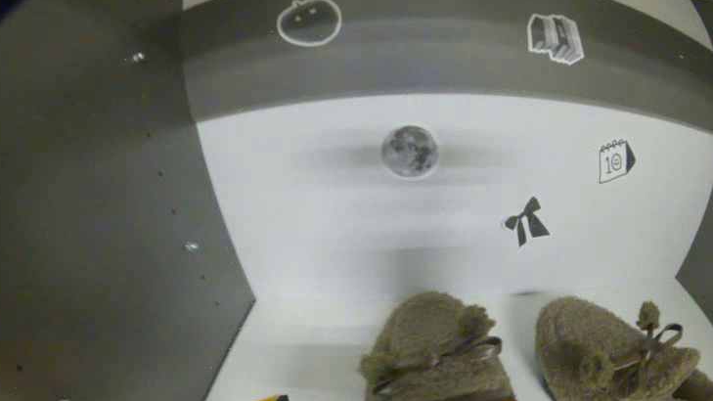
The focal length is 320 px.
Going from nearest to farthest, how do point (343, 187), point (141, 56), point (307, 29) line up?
point (141, 56) < point (307, 29) < point (343, 187)

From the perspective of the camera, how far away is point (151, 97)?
0.160m

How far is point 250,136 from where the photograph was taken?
22.4 cm

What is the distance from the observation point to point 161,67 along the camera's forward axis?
16.7 cm

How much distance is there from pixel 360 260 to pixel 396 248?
0.114ft

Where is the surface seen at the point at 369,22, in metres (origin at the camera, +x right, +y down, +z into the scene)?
(0.007, -0.135, 0.174)

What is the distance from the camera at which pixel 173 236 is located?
0.181 meters

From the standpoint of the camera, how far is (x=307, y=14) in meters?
0.174

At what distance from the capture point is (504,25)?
0.158 m

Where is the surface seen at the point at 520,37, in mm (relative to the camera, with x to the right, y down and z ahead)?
(106, -128, 159)

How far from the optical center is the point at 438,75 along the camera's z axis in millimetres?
185

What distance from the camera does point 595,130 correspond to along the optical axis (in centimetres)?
17.6

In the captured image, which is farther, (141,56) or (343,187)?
(343,187)

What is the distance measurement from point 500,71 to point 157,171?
0.233 metres

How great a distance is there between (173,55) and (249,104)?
0.079m

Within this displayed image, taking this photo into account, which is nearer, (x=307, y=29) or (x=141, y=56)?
(x=141, y=56)

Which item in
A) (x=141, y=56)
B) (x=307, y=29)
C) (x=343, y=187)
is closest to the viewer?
(x=141, y=56)

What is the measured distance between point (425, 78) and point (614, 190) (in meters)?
0.184

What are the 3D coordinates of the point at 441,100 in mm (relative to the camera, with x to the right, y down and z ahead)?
(56, -77, 193)

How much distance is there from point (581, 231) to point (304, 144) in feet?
0.792

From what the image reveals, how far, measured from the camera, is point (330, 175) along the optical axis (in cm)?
23.2

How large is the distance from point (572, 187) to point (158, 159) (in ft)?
0.978
